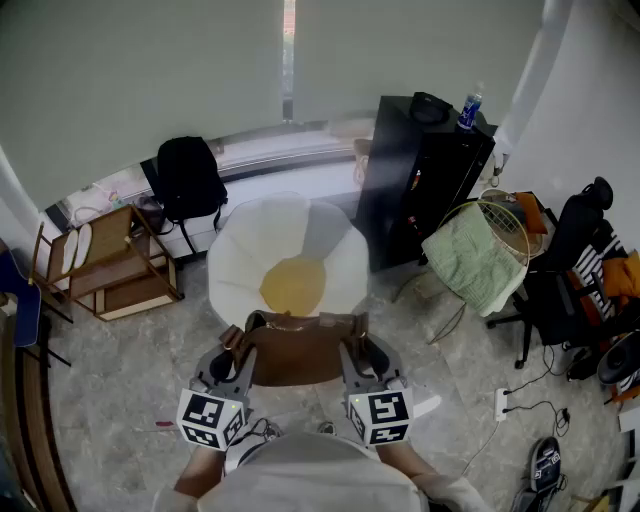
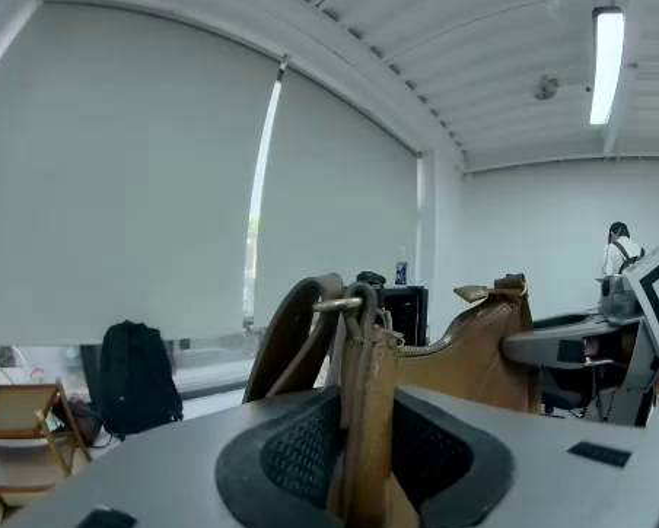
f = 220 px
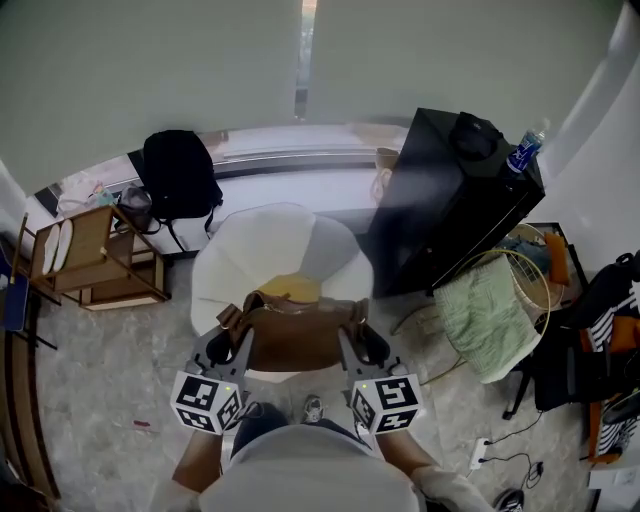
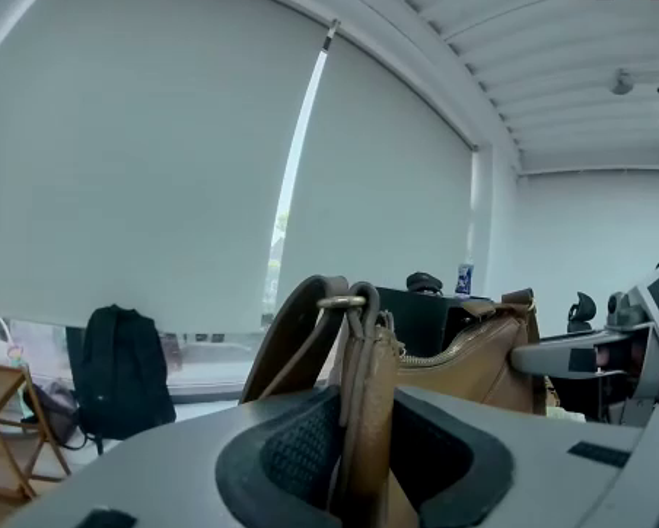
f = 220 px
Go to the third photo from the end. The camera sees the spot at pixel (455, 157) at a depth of 8.8 feet.
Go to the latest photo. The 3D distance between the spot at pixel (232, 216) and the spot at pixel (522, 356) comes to 3.3 feet.
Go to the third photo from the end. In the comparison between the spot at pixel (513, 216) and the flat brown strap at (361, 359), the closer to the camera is the flat brown strap at (361, 359).
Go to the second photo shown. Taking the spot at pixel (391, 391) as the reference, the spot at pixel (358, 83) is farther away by 4.7 feet.
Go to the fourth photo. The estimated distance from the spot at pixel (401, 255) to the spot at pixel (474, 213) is 4.0 feet.
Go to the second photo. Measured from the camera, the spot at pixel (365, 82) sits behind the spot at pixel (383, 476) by 4.8 feet.
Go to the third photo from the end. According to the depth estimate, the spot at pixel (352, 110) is 5.6 feet from the camera.
